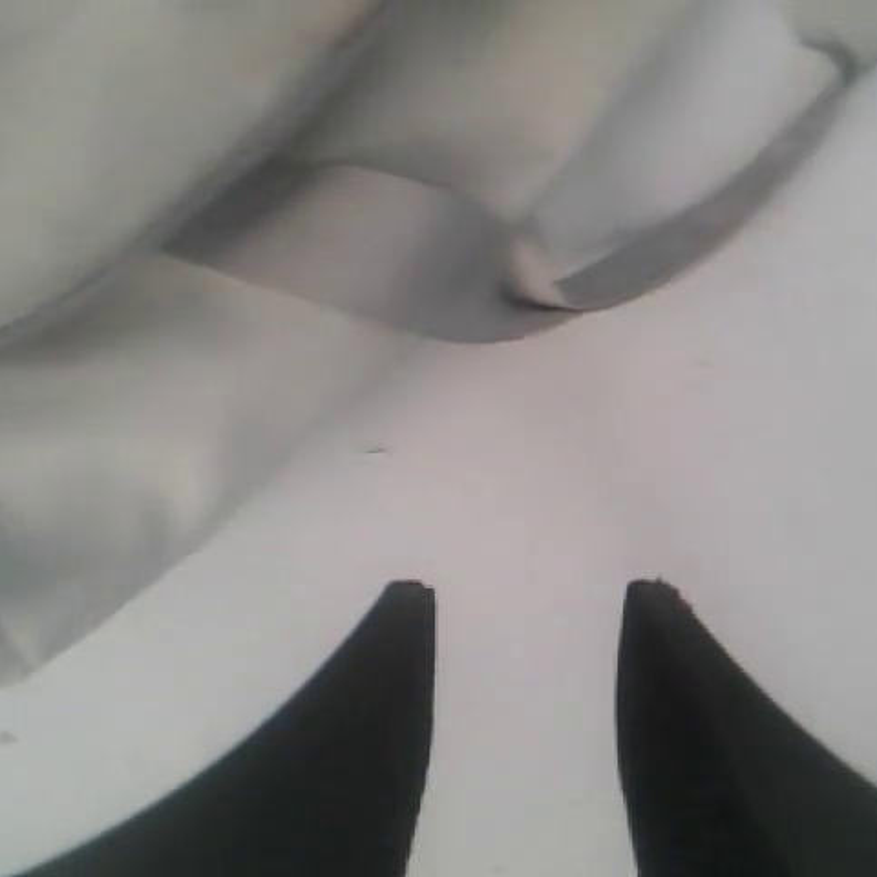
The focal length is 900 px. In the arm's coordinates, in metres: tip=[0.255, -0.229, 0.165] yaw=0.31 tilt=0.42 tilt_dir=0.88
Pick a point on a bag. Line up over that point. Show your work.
Bag: at (106, 439)
Going straight down, the gripper lands at: (342, 436)
Offset right in the image ≈ -0.058 m
Offset up in the image ≈ 0.010 m
Image right, in the arm's axes = (cos(yaw), sin(yaw)) = (cos(0.31), sin(0.31)) = (0.952, 0.305)
Image up, in the arm's axes = (-sin(yaw), cos(yaw)) = (-0.305, 0.952)
Move = offset right × image right + offset up × image up = -0.058 × (0.952, 0.305) + 0.010 × (-0.305, 0.952) = (-0.058, -0.008) m
New position = tip + move = (0.255, -0.229) + (-0.058, -0.008) = (0.197, -0.237) m
Distance to move = √((-0.058)² + (-0.008)²) = 0.059 m
Already lined up (within 0.02 m)? 0.059 ≥ 0.02, so no
